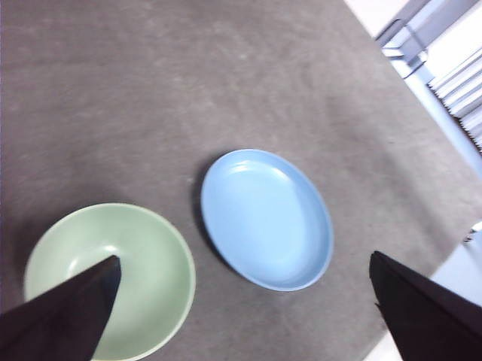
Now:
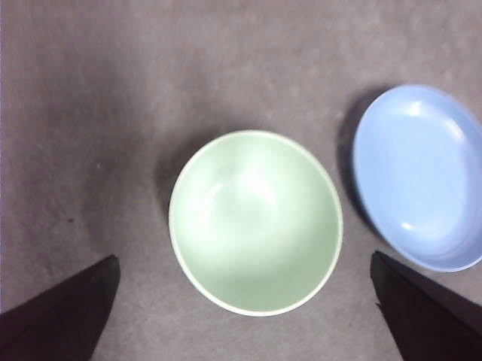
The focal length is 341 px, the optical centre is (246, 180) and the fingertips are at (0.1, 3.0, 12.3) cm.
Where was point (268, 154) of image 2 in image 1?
[123, 222]
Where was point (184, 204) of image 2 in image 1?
[41, 279]
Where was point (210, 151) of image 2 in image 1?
[64, 227]
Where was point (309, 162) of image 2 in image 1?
[162, 224]
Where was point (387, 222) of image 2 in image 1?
[241, 261]
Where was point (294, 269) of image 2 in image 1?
[160, 317]
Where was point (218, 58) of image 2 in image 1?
[69, 148]
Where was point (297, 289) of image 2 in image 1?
[162, 332]
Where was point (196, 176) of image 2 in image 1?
[53, 250]
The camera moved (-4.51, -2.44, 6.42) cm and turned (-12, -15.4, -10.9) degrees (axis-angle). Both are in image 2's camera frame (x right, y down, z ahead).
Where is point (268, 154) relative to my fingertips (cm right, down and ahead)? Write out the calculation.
Match in image 1: (123, 222)
Lens distortion: small
With the camera's turn undone = (123, 222) rotated by (12, 15.4, 10.9) degrees = (221, 136)
Parallax in x = 221 - 268 = -47 px
Pixels from centre = 221 - 246 = -25 px
Depth = (focal length * move right - pixels from centre * move ahead) / parallax = (341 * (-4.51) - (-25) * 6.42) / (-47) = (-1537.91 - (-160.5)) / (-47) = -1377.41 / (-47) = 29.3 cm
Right of the camera = (x - centre x) * depth / focal length = (268 - 246) * 29.3 / 341 = 1.9 cm
Down from the camera = (y - centre y) * depth / focal length = (154 - 180) * 29.3 / 341 = -2.2 cm
Offset = (right, down, depth) - fingertips = (1.9, -2.2, 29.3) - (0.1, 3.0, 12.3) = (1.8, -5.2, 17.0) cm
Between the fingers? no
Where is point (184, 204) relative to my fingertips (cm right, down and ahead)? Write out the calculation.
Match in image 1: (41, 279)
Lens distortion: small
With the camera's turn undone = (41, 279) rotated by (12, 15.4, 10.9) degrees = (148, 172)
Parallax in x = 148 - 184 = -36 px
Pixels from centre = 148 - 246 = -98 px
Depth = (focal length * move right - pixels from centre * move ahead) / parallax = (341 * (-4.51) - (-98) * 6.42) / (-36) = (-1537.91 - (-629.16)) / (-36) = -908.75 / (-36) = 25.2 cm
Right of the camera = (x - centre x) * depth / focal length = (184 - 246) * 25.2 / 341 = -4.6 cm
Down from the camera = (y - centre y) * depth / focal length = (204 - 180) * 25.2 / 341 = 1.8 cm
Offset = (right, down, depth) - fingertips = (-4.6, 1.8, 25.2) - (0.1, 3.0, 12.3) = (-4.7, -1.2, 12.9) cm
Between the fingers? no
